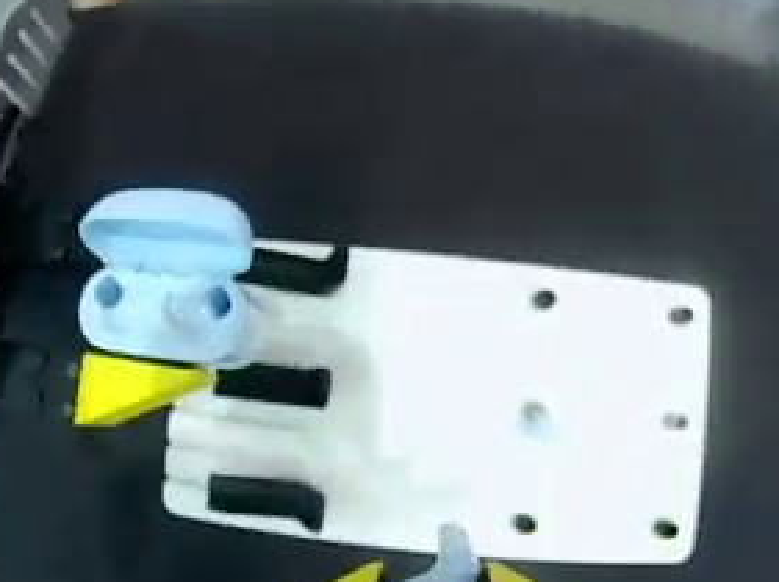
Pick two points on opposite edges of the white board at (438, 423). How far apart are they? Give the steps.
Real size ≈ 15.8 cm
Opposite edges: (426, 553), (455, 258)
Size in pixels = √((455 - 426)² + (553 - 258)²) = 296 px
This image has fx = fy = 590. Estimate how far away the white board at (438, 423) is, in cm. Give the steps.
Depth = focal length × real size / size in pixels = 590 × 15.8 / 296 = 31.5 cm
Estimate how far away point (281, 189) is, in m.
0.319
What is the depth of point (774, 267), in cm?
32.4
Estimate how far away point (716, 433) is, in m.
0.312
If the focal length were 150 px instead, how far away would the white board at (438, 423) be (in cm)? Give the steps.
Depth = focal length × real size / size in pixels = 150 × 15.8 / 296 = 8.0 cm
